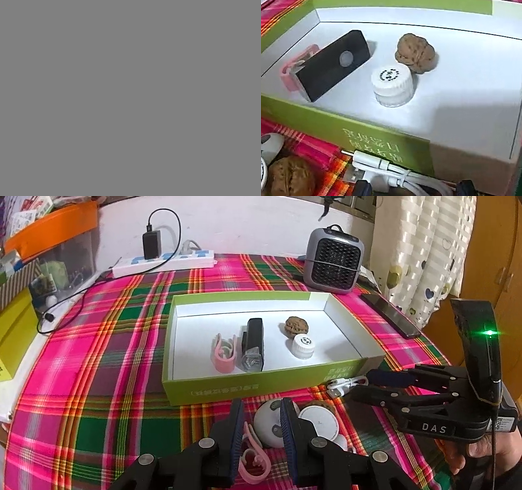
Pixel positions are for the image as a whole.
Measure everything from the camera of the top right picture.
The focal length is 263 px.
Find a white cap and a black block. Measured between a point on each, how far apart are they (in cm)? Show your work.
White cap: pixel (392, 85), depth ≈ 16.5 cm
Black block: pixel (332, 64), depth ≈ 19.3 cm
Offset in the image plane ≈ 5.3 cm
Depth offset = 19.3 - 16.5 = 2.8 cm
Straight-line distance = sqrt(offset in the image plane^2 + depth offset^2) = sqrt(5.3^2 + 2.8^2) = 6.0 cm
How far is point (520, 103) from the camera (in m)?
0.162
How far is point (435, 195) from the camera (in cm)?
13.3
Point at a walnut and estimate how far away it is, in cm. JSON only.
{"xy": [292, 179], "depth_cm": 12.8}
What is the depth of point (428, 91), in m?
0.183
